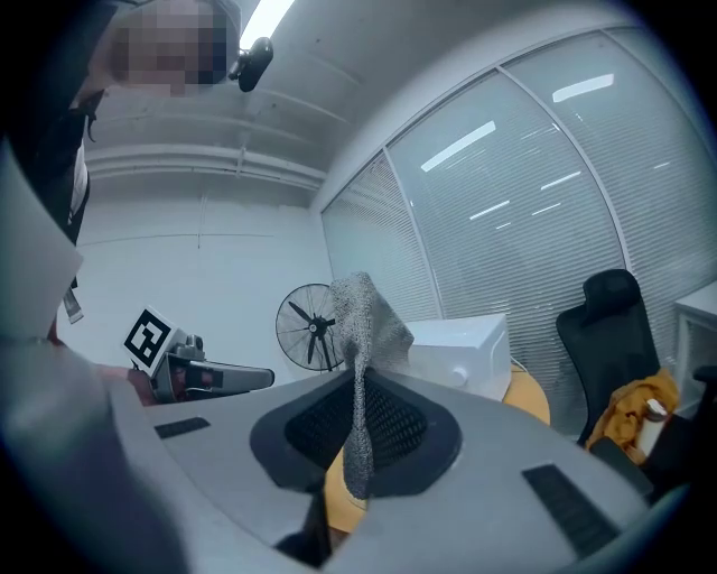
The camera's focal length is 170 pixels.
the spot at pixel column 294, row 198 range from camera	6 ft
the spot at pixel column 208, row 308 range from camera	4 ft
the spot at pixel column 262, row 229 range from camera	5 ft
the spot at pixel column 363, row 184 range from camera	5 ft
the spot at pixel column 310, row 155 range from camera	6 ft
the spot at pixel column 383, row 240 range from camera	4 ft
